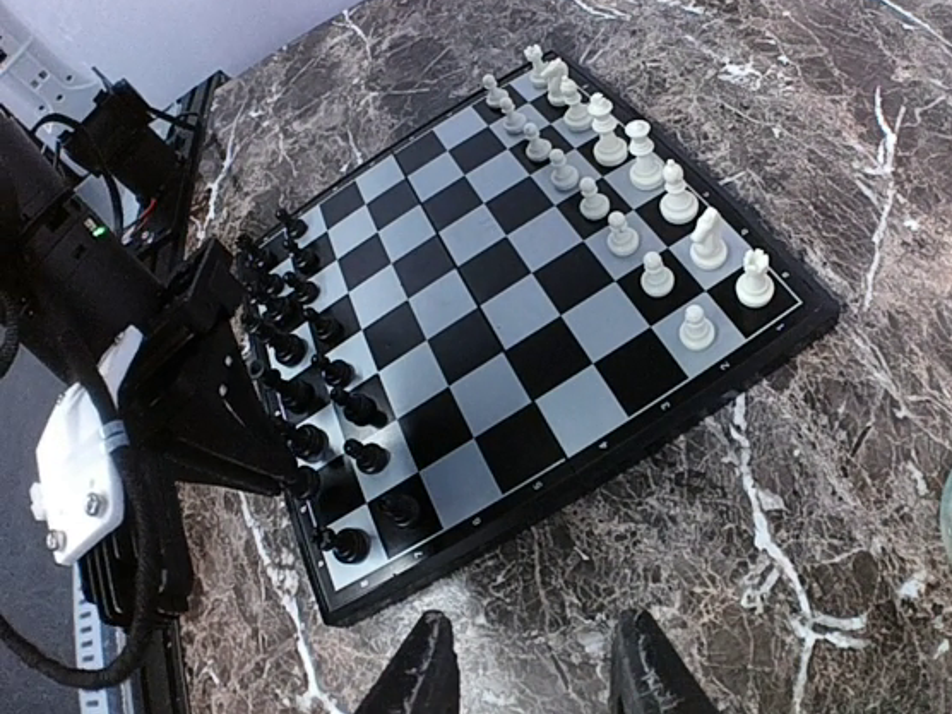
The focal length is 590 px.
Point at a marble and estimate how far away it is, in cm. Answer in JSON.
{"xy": [896, 127], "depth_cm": 29.4}
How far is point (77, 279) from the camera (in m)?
0.158
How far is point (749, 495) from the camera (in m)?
0.234
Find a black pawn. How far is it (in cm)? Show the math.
Pixel: (370, 458)
Edge pixels: (344, 445), (384, 465)
Apparent size = sqrt((384 - 344)**2 + (465 - 445)**2) = 45 px
True size ~ 2.2 cm
Depth = focal length * true size / apparent size = 590 * 2.2 / 45 = 28.8 cm
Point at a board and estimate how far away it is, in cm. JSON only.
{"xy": [519, 362], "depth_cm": 28.0}
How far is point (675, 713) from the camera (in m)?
0.062
